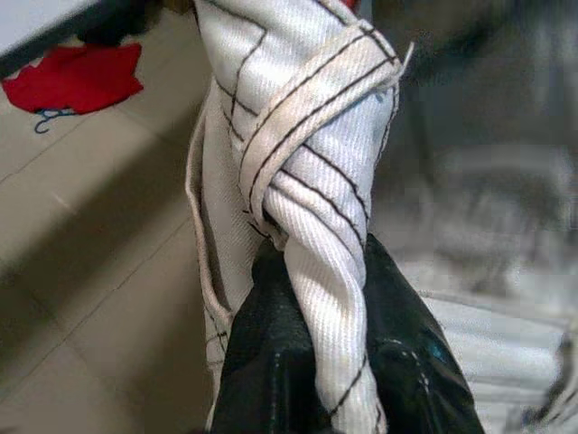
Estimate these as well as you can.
far object the surface at x=240, y=72 vs the surface at x=241, y=243 ... The surface at x=241, y=243.
the twisted waistband @ x=316, y=227 depth ... 5.9 centimetres.
the surface at x=326, y=23 z-depth ... 6.6 centimetres.
the surface at x=228, y=98 z distance from camera ... 7.2 centimetres.
